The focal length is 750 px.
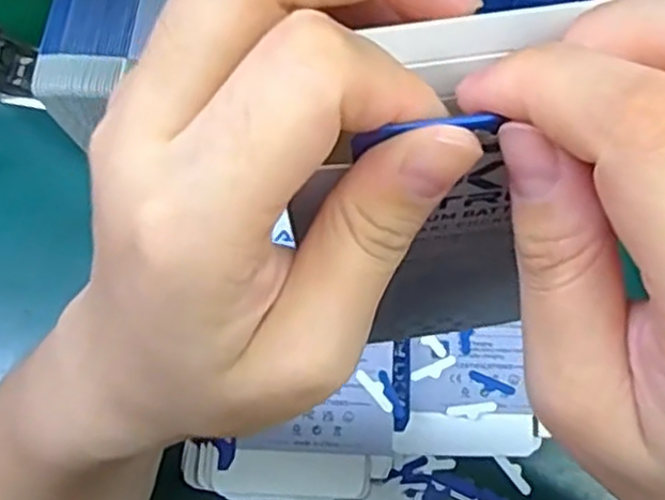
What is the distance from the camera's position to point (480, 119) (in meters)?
0.142

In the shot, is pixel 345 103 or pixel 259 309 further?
pixel 259 309

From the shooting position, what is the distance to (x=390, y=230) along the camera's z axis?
0.148m

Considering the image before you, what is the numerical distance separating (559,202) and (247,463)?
279 mm

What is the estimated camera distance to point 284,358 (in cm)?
15.3

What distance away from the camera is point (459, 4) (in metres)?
0.140

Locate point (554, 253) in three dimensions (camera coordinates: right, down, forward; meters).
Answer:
(0.042, 0.001, 0.142)

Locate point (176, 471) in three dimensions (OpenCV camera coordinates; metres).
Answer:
(-0.083, 0.118, 0.400)

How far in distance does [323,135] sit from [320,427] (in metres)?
0.276

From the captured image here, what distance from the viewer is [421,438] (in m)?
0.405

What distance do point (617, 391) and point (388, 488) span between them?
0.908 feet

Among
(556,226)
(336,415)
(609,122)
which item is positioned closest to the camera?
(609,122)

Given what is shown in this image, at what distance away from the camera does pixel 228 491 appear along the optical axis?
0.377m

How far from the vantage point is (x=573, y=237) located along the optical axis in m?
0.141

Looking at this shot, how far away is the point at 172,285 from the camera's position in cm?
13.7

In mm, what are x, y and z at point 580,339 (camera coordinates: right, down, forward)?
(48, 17, 144)

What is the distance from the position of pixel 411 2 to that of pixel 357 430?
0.281m

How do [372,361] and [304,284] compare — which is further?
[372,361]

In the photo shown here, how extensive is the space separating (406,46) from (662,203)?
2.23 inches

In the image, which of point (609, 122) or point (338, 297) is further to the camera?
point (338, 297)

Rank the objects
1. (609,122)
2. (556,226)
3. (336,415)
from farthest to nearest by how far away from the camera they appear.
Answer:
(336,415) > (556,226) > (609,122)

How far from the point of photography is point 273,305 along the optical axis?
0.154m

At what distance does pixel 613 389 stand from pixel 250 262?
0.244 ft
